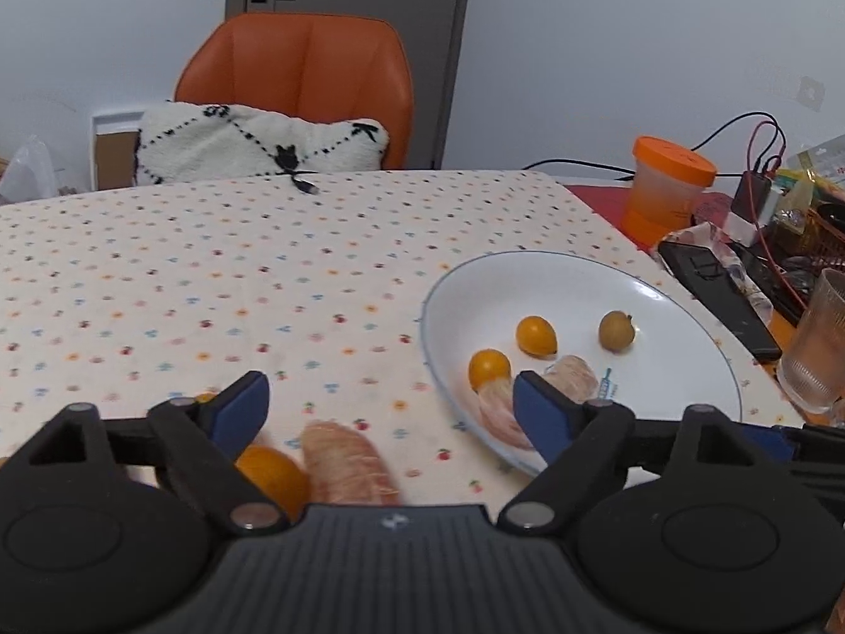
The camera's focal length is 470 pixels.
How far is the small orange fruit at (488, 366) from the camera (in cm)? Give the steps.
Real span ≈ 2.4 cm
Endpoints: (468, 374), (508, 359)
Span in the image = √((508 − 468)² + (374 − 359)²) = 43 px
Distance = focal length × real span ÷ span in the image = 470 × 2.4 ÷ 43 = 26.2 cm
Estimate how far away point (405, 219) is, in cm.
44.2
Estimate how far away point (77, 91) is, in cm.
128.3
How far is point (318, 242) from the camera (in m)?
0.389
